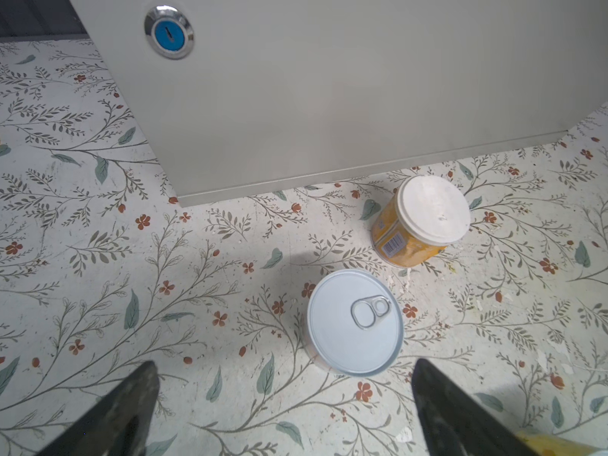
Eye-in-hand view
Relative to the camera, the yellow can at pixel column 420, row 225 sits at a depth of 22.9 cm.
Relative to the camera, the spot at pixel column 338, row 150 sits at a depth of 28.0 cm.
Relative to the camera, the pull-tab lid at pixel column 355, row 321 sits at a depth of 20.2 cm.
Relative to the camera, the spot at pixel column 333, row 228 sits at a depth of 30.2 cm.
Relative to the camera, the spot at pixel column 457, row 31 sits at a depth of 19.9 cm.
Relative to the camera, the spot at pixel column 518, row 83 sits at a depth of 27.0 cm.
